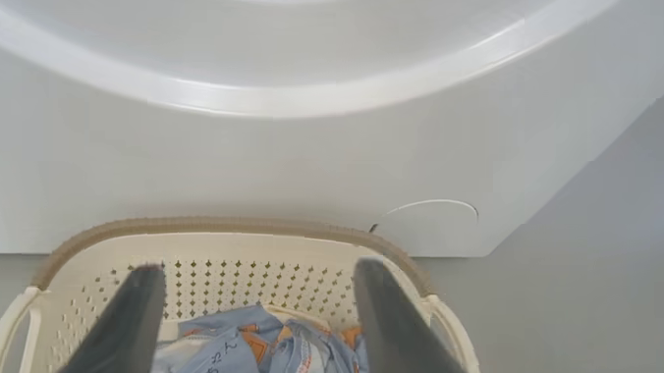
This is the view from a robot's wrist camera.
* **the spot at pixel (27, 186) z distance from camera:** 33.1 centimetres
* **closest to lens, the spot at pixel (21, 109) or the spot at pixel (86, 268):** the spot at pixel (21, 109)
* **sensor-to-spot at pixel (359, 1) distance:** 27.7 centimetres
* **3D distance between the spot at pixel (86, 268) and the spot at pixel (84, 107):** 12.3 centimetres
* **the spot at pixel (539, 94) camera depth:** 34.2 centimetres
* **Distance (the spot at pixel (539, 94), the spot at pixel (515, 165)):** 8.4 centimetres
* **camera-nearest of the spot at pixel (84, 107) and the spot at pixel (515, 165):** the spot at pixel (84, 107)
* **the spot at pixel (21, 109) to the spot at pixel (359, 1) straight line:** 21.2 centimetres
